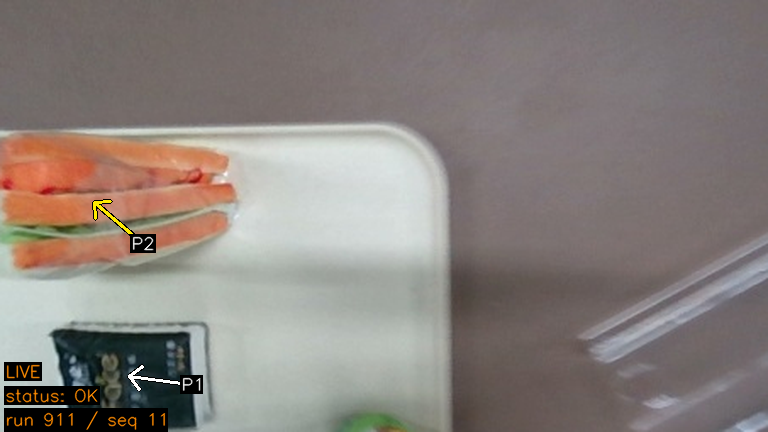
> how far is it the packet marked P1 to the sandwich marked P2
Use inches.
The 3D distance between the packet marked P1 and the sandwich marked P2 comes to 4.1 inches.
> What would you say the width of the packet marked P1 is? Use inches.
The width of the packet marked P1 is 2.9 inches.
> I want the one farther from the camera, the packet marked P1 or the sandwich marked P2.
Comparing the sandwich marked P2 and the packet marked P1, the more distant object is the packet.
